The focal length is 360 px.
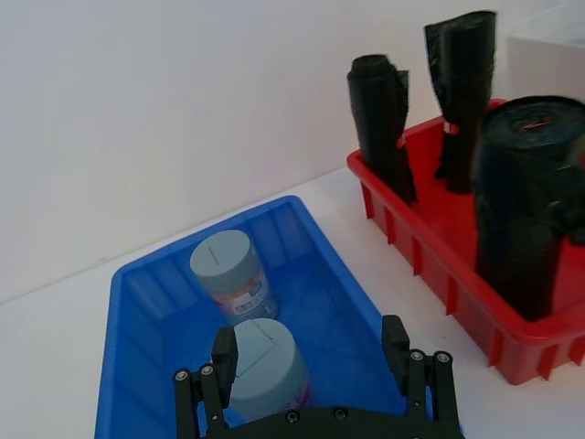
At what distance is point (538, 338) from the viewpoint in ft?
0.576

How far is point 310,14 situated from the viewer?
37.0cm

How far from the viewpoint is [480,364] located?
9.64 inches

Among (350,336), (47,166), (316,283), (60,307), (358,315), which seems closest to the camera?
(358,315)

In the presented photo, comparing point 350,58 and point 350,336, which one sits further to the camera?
point 350,58

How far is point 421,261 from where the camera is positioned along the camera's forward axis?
0.295m

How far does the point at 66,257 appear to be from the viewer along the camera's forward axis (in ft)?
1.390

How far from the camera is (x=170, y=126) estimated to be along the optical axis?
0.385 m

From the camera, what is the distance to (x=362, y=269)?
33.5 cm

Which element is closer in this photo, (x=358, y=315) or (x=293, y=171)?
(x=358, y=315)

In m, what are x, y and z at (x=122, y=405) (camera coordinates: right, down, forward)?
(-0.102, 0.114, 0.213)

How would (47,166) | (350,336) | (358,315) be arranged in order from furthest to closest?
1. (47,166)
2. (350,336)
3. (358,315)

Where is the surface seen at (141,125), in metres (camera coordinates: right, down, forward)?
(-0.160, -0.093, 0.375)

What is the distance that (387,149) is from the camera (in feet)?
1.028

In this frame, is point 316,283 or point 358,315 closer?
point 358,315

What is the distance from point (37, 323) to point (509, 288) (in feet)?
1.475

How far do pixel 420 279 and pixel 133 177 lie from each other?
0.318 meters

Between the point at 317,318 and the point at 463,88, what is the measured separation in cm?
23.3

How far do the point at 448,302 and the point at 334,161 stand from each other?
0.827 ft

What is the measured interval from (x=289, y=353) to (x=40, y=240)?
0.360 m

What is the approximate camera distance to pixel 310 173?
0.467 metres

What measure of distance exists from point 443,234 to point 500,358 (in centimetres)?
13.4

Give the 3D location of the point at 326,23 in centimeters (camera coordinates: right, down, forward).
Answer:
(3.4, -20.3, 38.0)
